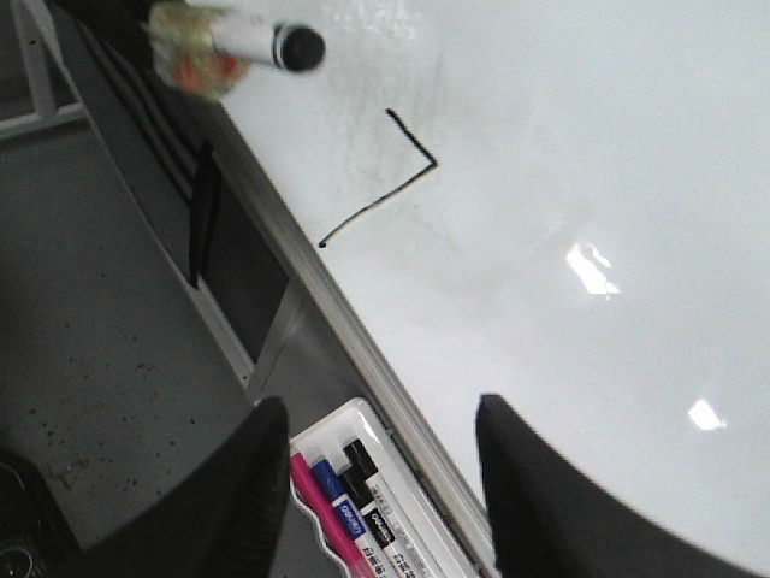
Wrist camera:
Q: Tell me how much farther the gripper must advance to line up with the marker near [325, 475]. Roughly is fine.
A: 0.28 metres.
